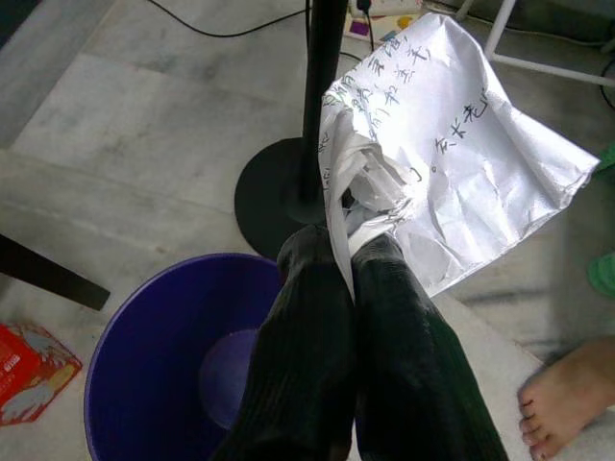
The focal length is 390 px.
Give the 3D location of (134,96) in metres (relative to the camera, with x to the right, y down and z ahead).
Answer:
(-0.380, -0.286, 0.855)

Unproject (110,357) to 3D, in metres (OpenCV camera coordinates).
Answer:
(-0.197, 0.131, 0.389)

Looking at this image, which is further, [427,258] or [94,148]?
[94,148]

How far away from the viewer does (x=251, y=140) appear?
831 mm

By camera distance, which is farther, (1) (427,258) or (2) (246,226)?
(2) (246,226)

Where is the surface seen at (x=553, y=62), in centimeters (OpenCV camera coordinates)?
(60.2, -40.2, 95.6)

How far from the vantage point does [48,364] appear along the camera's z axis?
22.09 inches

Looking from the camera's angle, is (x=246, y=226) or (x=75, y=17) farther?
(x=75, y=17)

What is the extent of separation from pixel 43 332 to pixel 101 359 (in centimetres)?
35.7

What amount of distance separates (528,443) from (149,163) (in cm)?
85.8

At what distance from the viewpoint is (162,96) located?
33.81 inches

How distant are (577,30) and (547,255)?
59.3 cm

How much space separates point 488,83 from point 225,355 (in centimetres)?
64.4

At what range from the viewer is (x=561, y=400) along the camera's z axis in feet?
2.109

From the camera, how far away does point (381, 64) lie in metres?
0.119

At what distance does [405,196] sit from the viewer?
0.087 meters

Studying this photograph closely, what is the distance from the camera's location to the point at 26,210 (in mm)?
752

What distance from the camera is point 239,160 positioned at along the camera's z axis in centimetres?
81.3

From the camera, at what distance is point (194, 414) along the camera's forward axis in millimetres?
582

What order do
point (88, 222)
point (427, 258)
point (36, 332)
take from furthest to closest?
point (88, 222), point (36, 332), point (427, 258)

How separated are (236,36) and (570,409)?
100.2cm

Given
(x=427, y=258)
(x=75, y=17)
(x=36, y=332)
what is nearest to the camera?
(x=427, y=258)

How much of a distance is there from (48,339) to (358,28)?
0.922 meters
